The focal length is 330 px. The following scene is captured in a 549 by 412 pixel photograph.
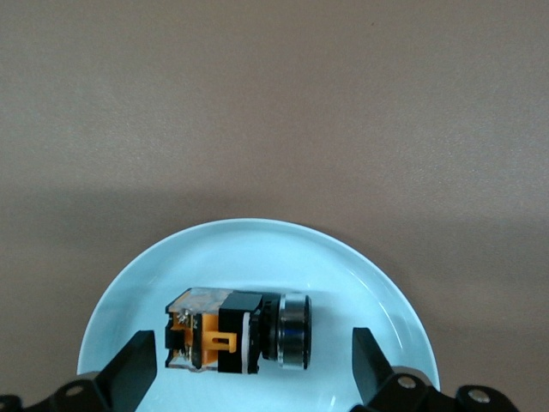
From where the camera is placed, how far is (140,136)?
0.183 meters

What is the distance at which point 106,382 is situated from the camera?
0.372 feet

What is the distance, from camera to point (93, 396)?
0.100m

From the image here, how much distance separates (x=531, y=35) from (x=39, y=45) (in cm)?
25.9

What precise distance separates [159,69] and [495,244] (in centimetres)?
20.1

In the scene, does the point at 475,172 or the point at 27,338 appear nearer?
the point at 475,172

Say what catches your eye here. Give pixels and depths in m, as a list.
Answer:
- pale blue plate [121,300]: 0.178 m
- orange switch [238,341]: 0.148 m

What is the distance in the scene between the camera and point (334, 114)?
0.570ft

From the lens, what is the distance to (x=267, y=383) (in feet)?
0.603

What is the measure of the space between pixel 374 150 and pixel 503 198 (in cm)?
7.1

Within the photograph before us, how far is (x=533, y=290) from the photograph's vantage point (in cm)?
17.1

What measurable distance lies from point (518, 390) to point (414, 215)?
0.109 meters

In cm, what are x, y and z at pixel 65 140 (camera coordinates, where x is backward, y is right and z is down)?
(-18.7, -12.0, -3.9)

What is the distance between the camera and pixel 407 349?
17.0 centimetres

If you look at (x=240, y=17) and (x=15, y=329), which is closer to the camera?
(x=240, y=17)

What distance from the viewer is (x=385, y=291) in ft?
0.544

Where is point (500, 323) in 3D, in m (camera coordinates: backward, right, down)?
(-0.174, 0.118, 0.060)
